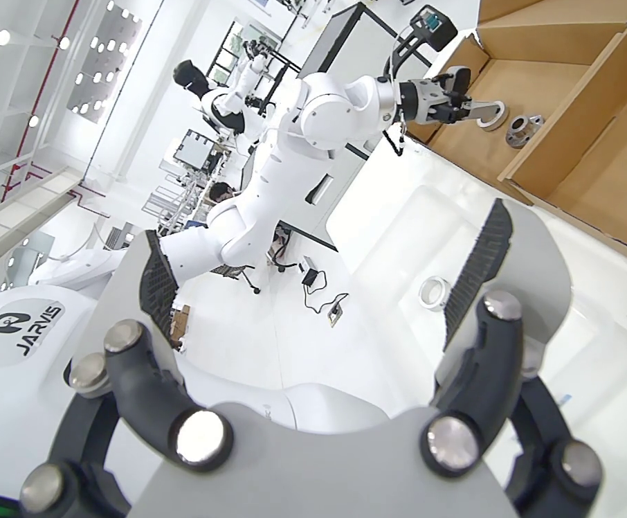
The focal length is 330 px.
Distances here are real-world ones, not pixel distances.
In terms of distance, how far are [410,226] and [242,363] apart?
9.196 feet

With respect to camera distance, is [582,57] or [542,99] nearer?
[582,57]

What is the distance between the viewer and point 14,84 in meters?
3.880

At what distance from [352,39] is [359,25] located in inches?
1.78

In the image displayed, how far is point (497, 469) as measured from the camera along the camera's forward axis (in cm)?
33.7

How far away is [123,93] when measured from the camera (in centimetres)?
448.0

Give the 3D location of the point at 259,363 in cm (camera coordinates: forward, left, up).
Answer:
(279.6, 45.5, -83.3)

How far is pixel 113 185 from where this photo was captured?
538.9 centimetres

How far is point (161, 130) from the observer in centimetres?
483.7

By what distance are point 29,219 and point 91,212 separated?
2.976 feet

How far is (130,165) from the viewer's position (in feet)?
17.037

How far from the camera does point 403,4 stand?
2705 mm

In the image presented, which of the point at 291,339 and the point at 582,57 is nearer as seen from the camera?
the point at 582,57

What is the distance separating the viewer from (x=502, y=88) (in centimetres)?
51.7

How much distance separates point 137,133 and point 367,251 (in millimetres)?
5340

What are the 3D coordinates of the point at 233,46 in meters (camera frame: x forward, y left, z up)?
(3.998, 1.085, 2.714)

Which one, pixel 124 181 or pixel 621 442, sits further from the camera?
pixel 124 181

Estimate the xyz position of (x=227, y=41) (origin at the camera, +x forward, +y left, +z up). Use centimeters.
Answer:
(398.4, 116.4, 278.3)

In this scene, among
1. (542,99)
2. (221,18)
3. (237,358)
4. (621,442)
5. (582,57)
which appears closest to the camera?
(621,442)

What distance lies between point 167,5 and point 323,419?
511.0 cm

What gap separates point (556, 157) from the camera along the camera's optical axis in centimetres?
35.7

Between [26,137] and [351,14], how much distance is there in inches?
228.51

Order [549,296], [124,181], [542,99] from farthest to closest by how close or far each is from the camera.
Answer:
[124,181] > [542,99] > [549,296]
